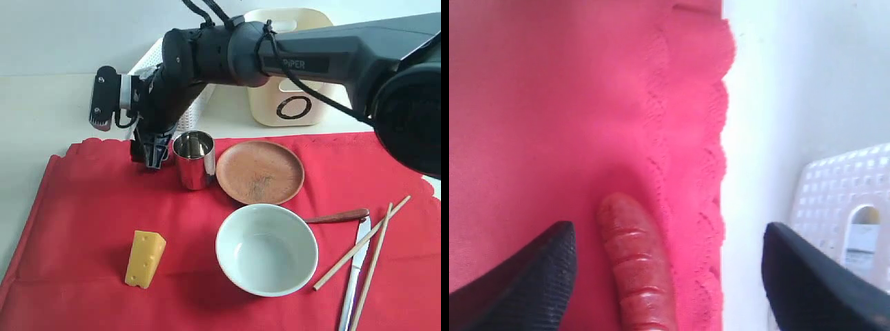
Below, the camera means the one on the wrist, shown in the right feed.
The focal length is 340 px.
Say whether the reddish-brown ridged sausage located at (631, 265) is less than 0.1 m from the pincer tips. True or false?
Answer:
true
